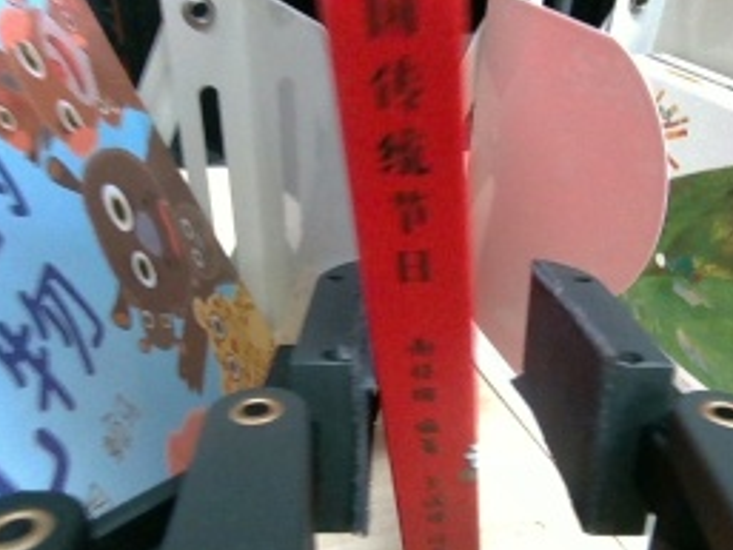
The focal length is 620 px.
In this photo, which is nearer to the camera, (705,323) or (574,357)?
(574,357)

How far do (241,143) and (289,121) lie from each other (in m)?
0.034

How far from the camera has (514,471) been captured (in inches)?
9.01

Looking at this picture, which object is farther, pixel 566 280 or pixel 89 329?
pixel 89 329

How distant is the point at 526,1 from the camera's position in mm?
188

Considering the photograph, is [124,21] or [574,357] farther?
[124,21]

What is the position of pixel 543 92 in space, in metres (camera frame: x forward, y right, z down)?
(0.189, 0.055, -0.057)

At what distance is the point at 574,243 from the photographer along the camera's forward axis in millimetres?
190

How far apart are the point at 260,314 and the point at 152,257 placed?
0.266ft

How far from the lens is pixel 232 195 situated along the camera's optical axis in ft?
0.722

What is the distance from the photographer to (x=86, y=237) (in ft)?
0.439

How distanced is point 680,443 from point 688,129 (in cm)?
17.7

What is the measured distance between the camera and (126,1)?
1.618 m

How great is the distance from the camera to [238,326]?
210 mm

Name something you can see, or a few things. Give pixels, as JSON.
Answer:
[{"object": "red book", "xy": [400, 215]}]

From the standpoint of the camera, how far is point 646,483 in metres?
0.076

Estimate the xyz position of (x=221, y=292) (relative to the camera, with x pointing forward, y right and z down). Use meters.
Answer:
(0.204, -0.047, 0.006)

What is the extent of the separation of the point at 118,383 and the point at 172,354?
0.093ft
